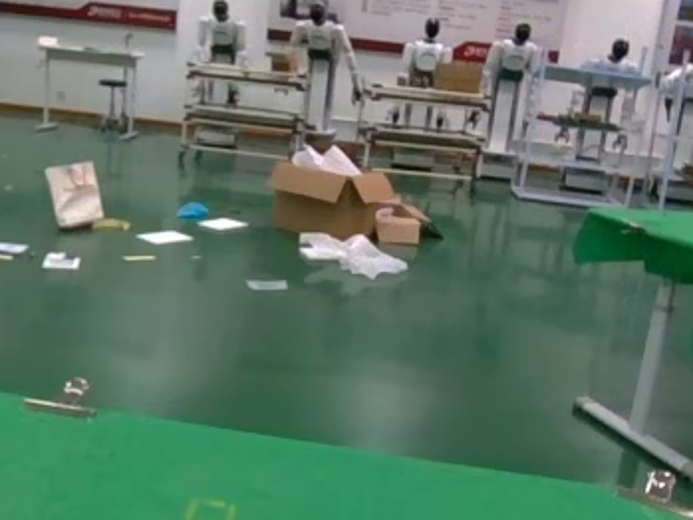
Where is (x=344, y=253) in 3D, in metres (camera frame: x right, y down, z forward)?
(-0.014, -0.039, 4.094)

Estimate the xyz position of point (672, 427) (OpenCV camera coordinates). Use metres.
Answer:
(1.082, 0.558, 2.652)

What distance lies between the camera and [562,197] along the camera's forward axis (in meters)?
5.990

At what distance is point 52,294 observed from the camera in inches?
128.14

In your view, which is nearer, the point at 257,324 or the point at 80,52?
the point at 257,324

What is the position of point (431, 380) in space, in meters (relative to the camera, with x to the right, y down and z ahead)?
(0.309, 0.438, 2.885)

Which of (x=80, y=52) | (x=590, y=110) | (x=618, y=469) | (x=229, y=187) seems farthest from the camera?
(x=80, y=52)

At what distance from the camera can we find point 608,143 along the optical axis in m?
6.137

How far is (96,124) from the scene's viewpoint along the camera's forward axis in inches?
281.65

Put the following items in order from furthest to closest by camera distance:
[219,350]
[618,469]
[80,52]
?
[80,52] → [219,350] → [618,469]

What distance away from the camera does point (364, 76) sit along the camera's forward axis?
264.17 inches

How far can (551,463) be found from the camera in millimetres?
2397

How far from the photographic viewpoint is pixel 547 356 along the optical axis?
3184 millimetres

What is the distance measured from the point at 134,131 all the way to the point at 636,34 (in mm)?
4391

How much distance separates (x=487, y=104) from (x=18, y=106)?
431.7 cm

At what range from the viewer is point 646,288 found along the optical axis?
163.89 inches

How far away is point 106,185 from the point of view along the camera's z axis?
16.957 feet

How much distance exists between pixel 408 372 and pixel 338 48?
3952 mm

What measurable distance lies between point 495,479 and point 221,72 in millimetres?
5998

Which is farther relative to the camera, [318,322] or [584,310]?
[584,310]

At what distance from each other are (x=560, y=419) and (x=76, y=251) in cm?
243.4

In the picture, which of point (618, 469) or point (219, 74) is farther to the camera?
point (219, 74)

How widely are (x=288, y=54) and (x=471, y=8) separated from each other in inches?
61.83
